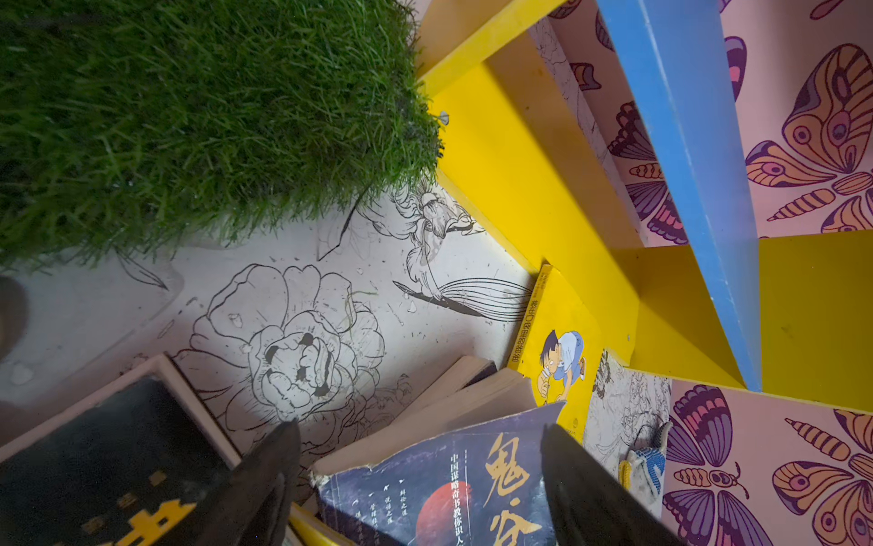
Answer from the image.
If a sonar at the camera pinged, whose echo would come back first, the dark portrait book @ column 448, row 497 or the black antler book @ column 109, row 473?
the black antler book

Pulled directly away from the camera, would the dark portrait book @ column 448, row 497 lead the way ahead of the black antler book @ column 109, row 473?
yes

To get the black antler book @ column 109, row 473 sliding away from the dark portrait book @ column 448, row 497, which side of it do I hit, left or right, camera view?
right

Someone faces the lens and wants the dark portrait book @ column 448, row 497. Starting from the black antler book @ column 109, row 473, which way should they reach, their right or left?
left

